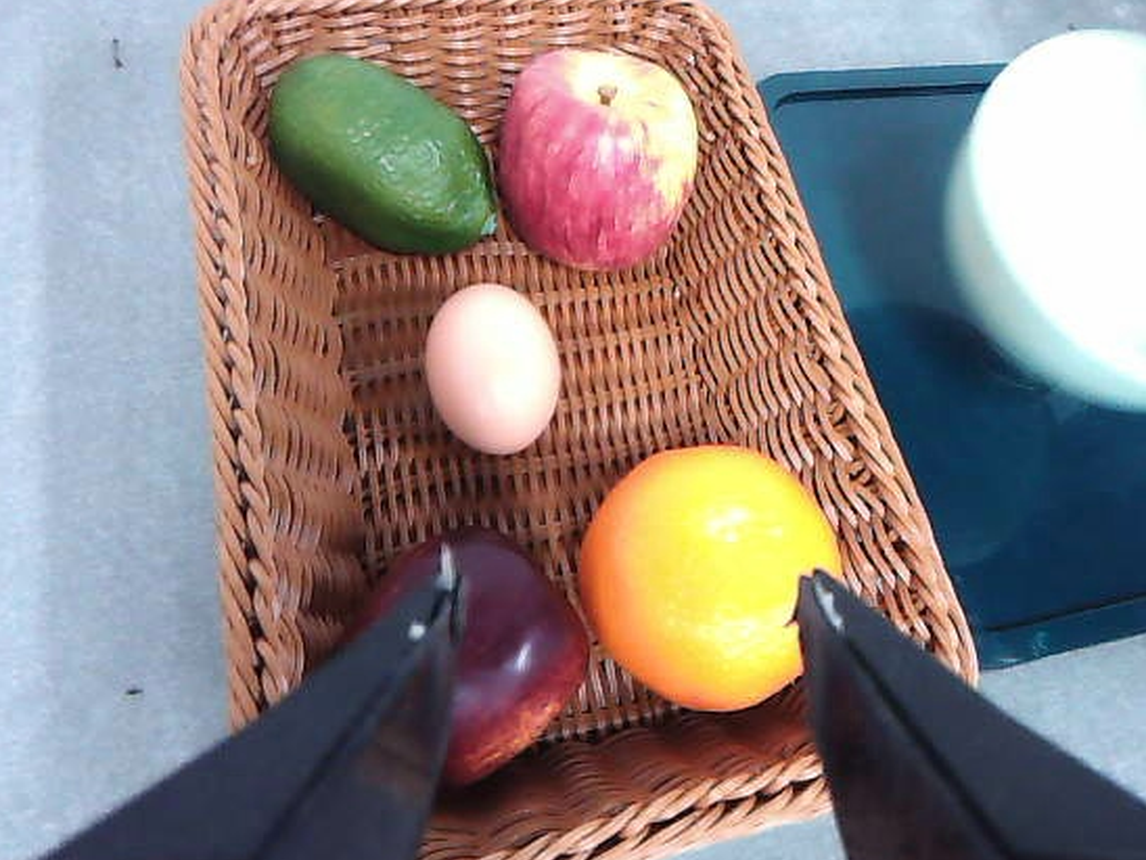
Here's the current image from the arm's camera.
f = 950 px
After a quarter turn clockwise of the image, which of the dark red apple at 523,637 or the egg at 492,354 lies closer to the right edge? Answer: the egg
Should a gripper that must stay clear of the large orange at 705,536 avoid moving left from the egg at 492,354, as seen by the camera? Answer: no
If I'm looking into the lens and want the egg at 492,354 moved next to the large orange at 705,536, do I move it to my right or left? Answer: left
